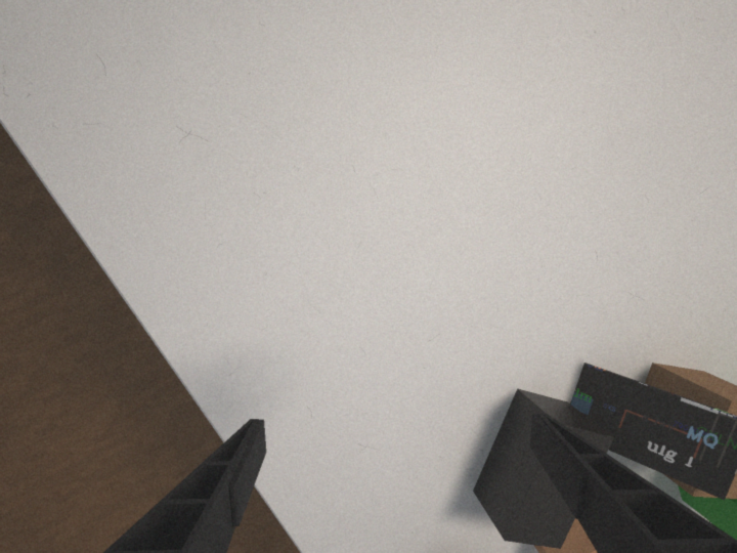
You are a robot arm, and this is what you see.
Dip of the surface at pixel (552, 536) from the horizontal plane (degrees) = 0 degrees
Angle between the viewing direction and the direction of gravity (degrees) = 18 degrees
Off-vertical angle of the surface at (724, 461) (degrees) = 46 degrees
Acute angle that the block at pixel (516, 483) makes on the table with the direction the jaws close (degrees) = 69 degrees
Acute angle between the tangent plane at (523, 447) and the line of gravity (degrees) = 0 degrees
